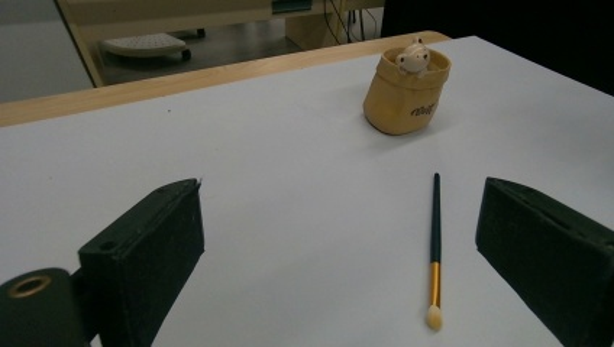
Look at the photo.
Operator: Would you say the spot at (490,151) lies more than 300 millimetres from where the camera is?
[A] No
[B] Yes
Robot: B
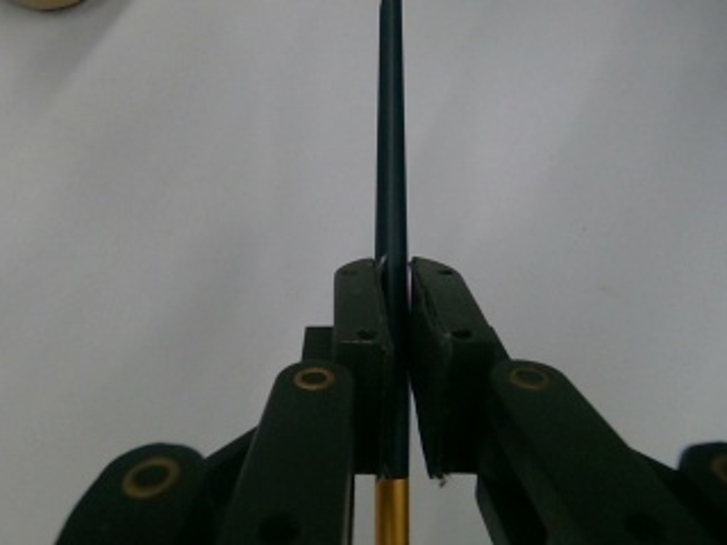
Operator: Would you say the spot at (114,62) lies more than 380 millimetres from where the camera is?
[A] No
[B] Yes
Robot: A
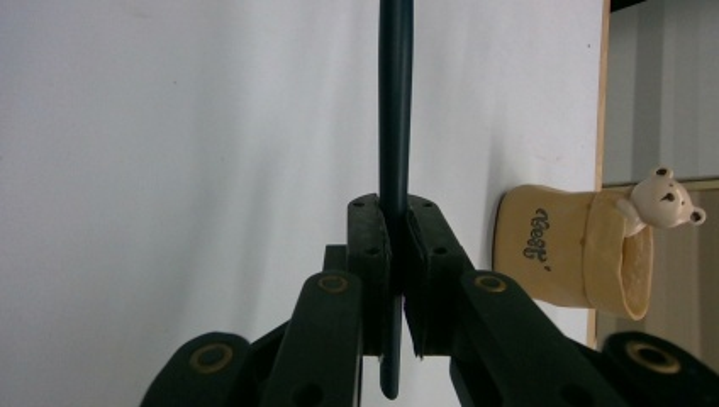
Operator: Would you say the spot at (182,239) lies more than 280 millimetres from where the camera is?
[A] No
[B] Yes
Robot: A
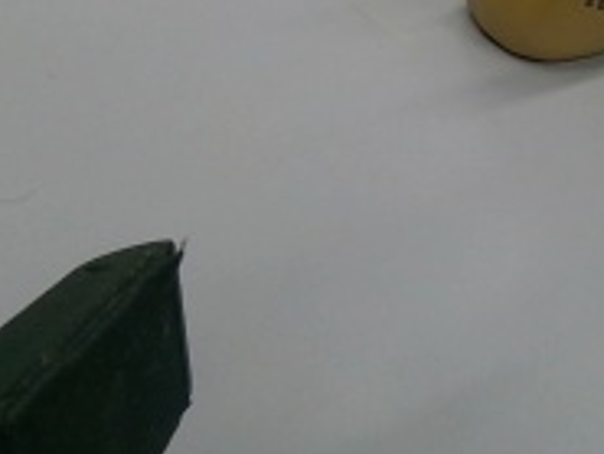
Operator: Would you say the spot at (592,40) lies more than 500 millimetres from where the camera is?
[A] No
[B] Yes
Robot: A
